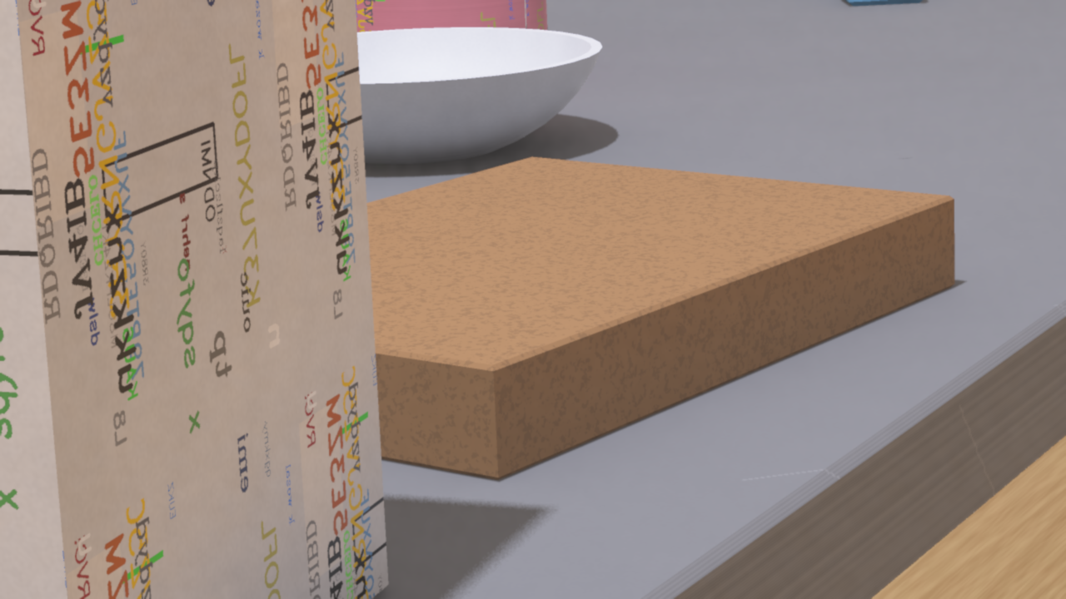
Prompt: Let me know whether the bowl at column 465, row 102 is farther from the camera than 600 mm.
A. Yes
B. No
Response: A

Prompt: Which is closer to the camera if you compare the box at column 616, row 296 and the point at column 22, row 569?
A. the point at column 22, row 569
B. the box at column 616, row 296
Response: A

Prompt: The point at column 404, row 119 — depth?
A. 734 mm
B. 442 mm
Response: A

Prompt: Give the 3D distance separating the bowl at column 465, row 102 and the box at column 616, row 296.
A. 131 mm
B. 237 mm
C. 72 mm
Response: B

Prompt: What is the true 3D distance from the point at column 404, row 119 to the point at column 520, row 24?
A. 91 mm
B. 337 mm
C. 175 mm
D. 648 mm
Response: C

